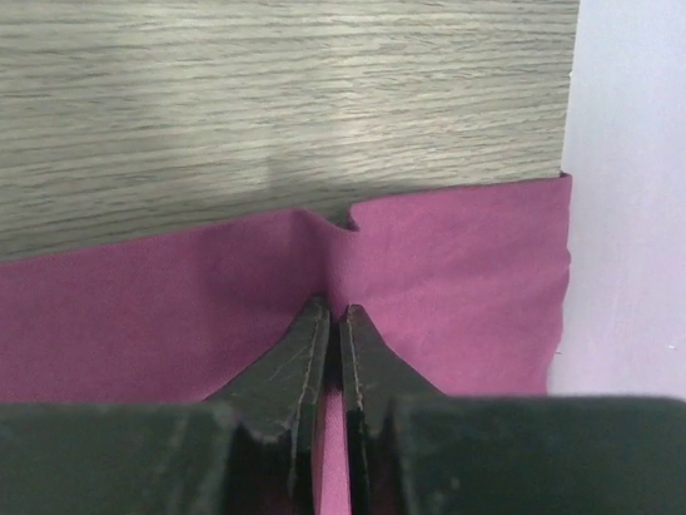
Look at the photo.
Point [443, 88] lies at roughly 6.4 inches from the camera.
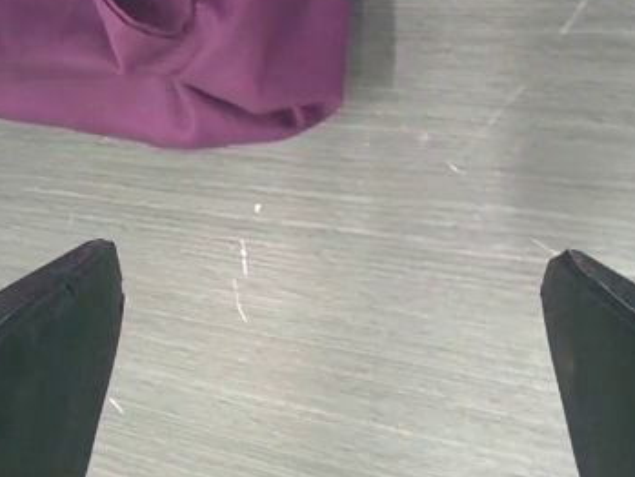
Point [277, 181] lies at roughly 14.1 inches from the camera.
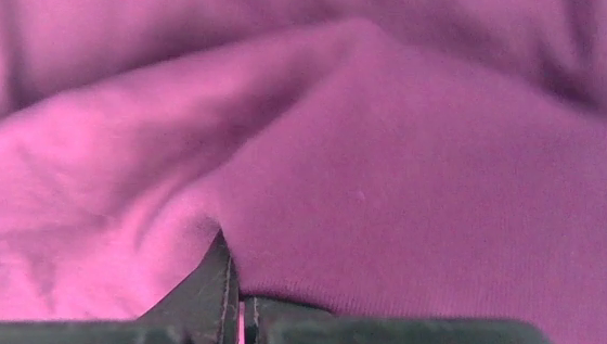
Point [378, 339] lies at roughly 1.3 inches from the camera.
